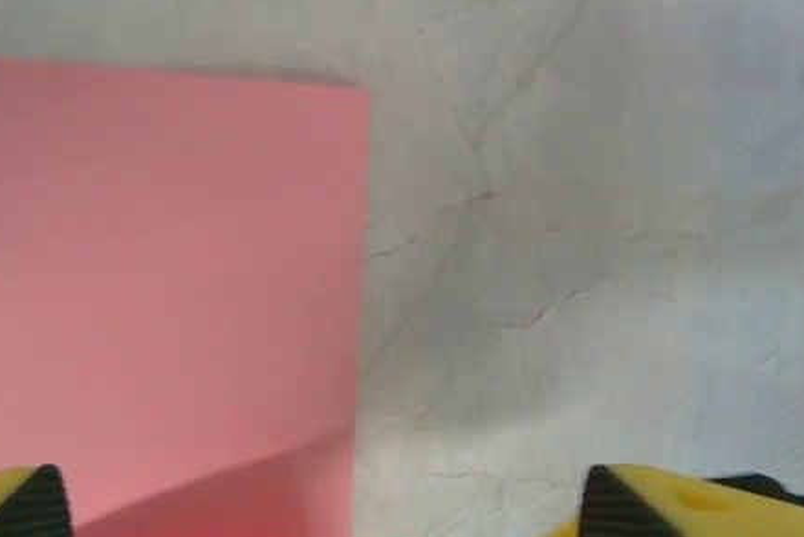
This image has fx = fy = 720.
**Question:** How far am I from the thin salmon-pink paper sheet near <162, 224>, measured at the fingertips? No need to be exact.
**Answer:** 8 cm

